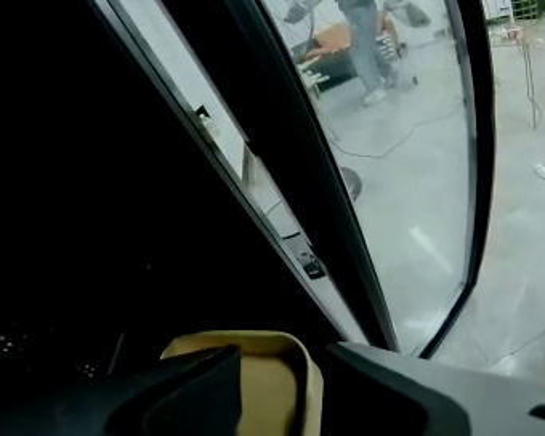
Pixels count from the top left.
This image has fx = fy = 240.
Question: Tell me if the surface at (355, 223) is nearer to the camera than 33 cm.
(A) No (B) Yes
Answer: B

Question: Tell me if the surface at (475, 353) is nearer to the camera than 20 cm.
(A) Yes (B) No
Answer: B

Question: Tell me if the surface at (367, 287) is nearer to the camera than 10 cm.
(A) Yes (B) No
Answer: B

